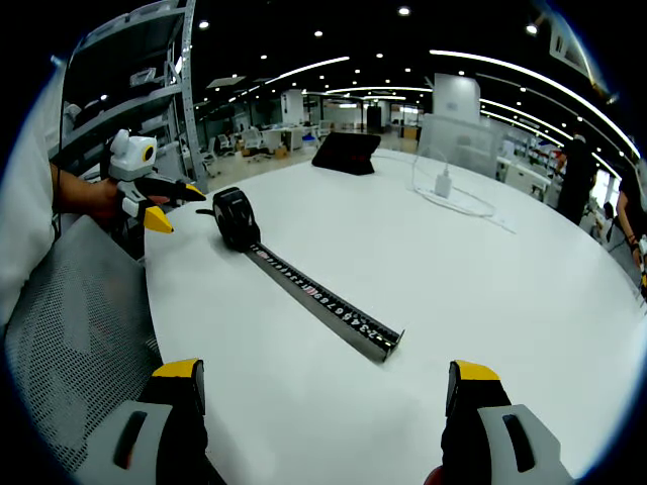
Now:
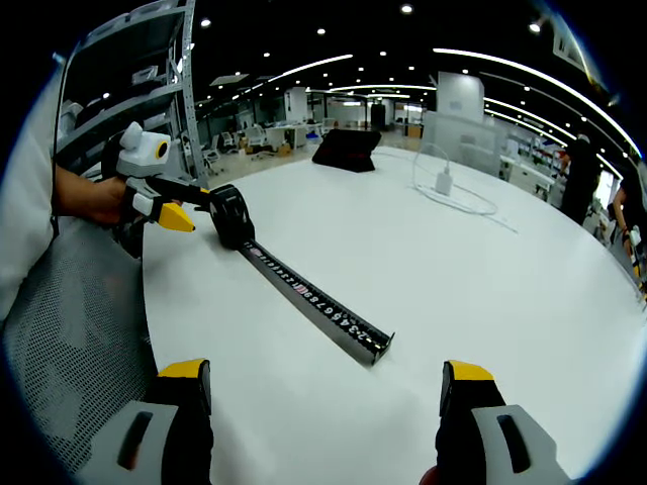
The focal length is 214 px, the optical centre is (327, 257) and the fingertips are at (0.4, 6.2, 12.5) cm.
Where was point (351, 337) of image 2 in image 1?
[362, 336]
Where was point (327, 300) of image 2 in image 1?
[337, 301]
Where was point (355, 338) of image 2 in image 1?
[366, 337]
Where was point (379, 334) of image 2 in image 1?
[389, 333]
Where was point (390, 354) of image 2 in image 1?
[400, 351]
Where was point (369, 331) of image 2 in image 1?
[379, 329]
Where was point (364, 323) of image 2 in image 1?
[374, 322]
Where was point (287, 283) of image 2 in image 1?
[296, 285]
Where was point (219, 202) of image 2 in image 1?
[225, 205]
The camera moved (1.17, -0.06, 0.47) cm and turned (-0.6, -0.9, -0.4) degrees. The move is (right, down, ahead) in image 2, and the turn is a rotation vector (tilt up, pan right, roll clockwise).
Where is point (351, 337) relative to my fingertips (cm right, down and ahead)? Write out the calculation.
Match in image 1: (362, 336)
Lens distortion: small
Without the rotation = (362, 336) rotated by (0.6, 0.9, 0.4) degrees = (365, 334)
Shift in x = 365 − 351 = 14 px
Pixels from centre = 365 − 327 = 38 px
Depth = (focal length × move right − pixels from centre × move ahead) ÷ shift = (214 × 1.17 − 38 × 0.47) ÷ 14 = (250.38 − 17.86) ÷ 14 = 232.52 ÷ 14 = 16.6 cm
Right of the camera ≈ 2.0 cm
Down from the camera ≈ 6.6 cm
Offset = (right, down, depth) − fingertips = (2.0, 6.6, 16.6) − (0.4, 6.2, 12.5) = (1.6, 0.4, 4.1) cm
Is that point where the fingertips would close? no
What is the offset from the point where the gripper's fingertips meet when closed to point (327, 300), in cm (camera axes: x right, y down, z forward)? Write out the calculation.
Match in image 1: (337, 301)
Lens distortion: too large to triangulate
Depth ≈ 18.6 cm
Right of the camera = (x − centre x) × depth ÷ focal length = (327 − 327) × 18.6 ÷ 214 = 0.0 cm
Down from the camera = (y − centre y) × depth ÷ focal length = (300 − 257) × 18.6 ÷ 214 = 3.7 cm
Offset = (right, down, depth) − fingertips = (0.0, 3.7, 18.6) − (0.4, 6.2, 12.5) = (-0.4, -2.5, 6.1) cm
Is that point where the fingertips would close? no
